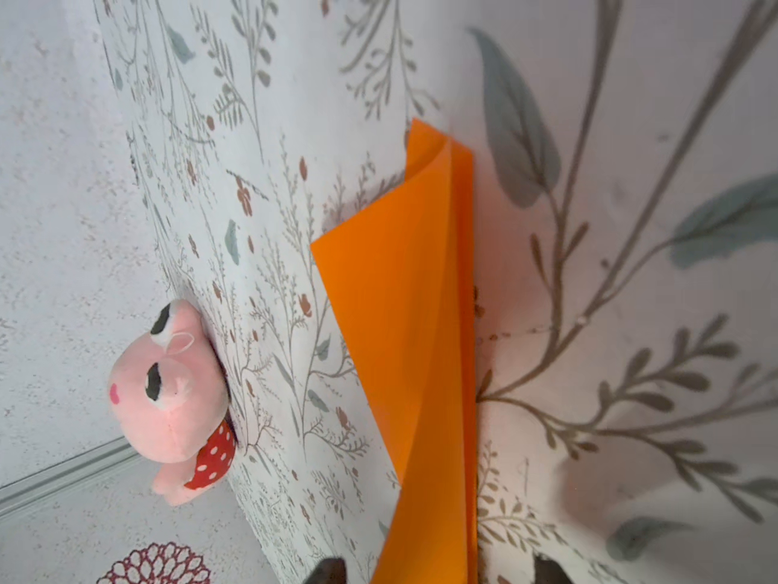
With sorted(objs, key=lambda o: o.x), would the pink plush toy located at (x=167, y=385) appear before or after a detection at the image's centre column?
Before
Would shifting the gripper slightly rightward, as seen by the camera, bring it nearer to the pink plush toy located at (x=167, y=385)?
No
